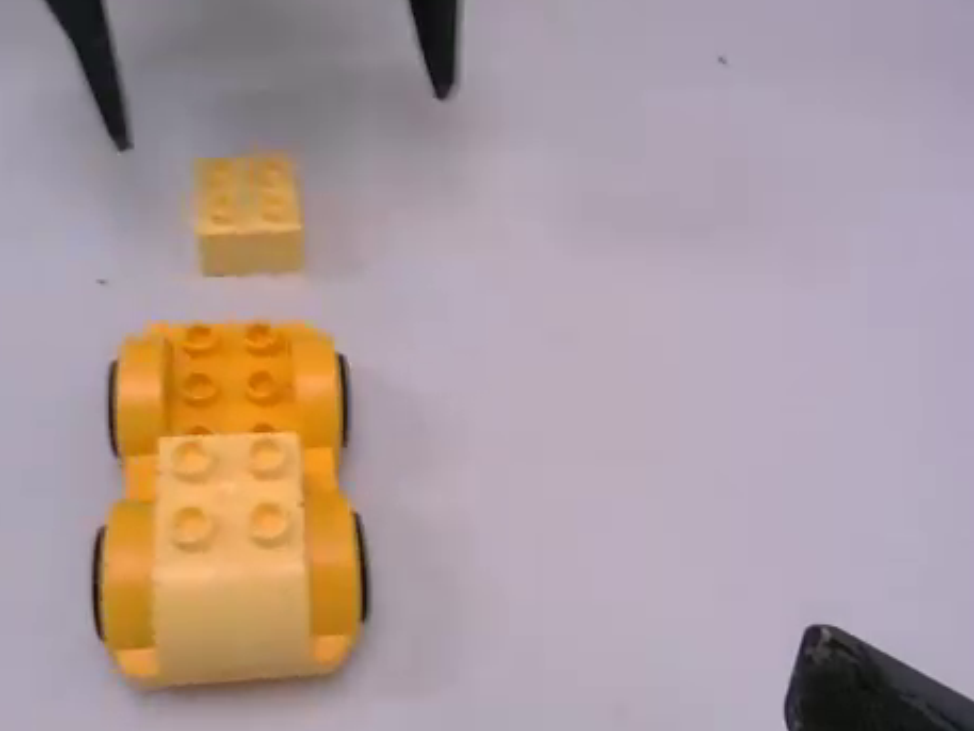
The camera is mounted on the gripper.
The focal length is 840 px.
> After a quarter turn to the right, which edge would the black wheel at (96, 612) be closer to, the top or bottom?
Top
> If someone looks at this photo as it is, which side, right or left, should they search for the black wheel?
Left
